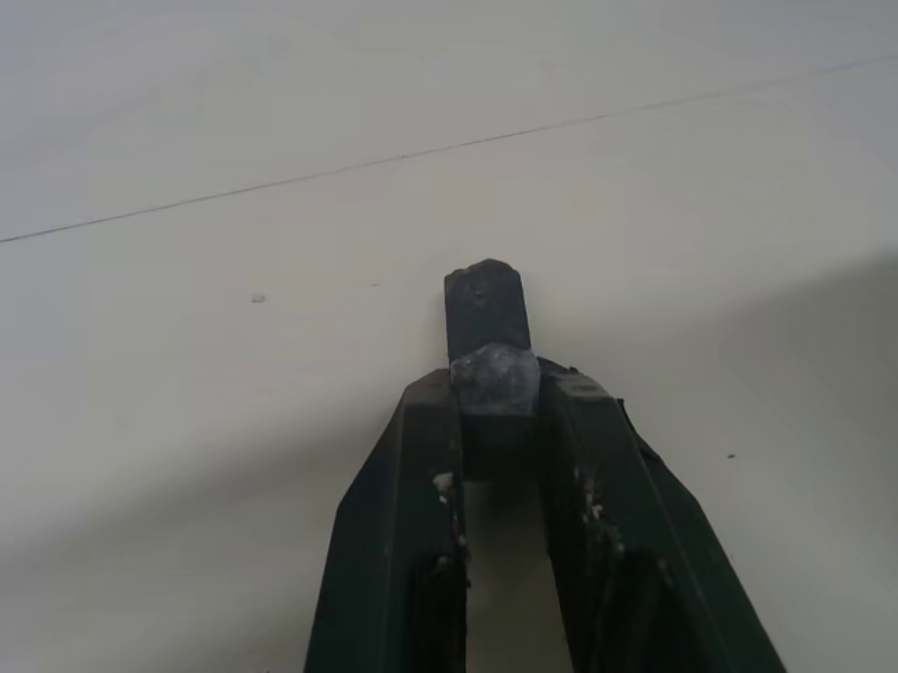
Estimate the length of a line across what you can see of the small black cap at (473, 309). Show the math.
True span ≈ 1.4 cm
Edge pixels: (447, 314), (524, 301)
Span in the image = √((524 − 447)² + (314 − 301)²) = 78 px
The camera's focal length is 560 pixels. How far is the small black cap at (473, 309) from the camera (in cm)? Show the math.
Distance from the camera = focal length × true span / span in the image = 560 × 1.4 / 78 = 10.1 cm
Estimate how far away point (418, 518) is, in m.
0.062
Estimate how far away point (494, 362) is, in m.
0.090
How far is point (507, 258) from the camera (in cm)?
12.9
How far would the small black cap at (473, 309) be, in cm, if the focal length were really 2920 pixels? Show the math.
Distance from the camera = focal length × true span / span in the image = 2920 × 1.4 / 78 = 52.4 cm
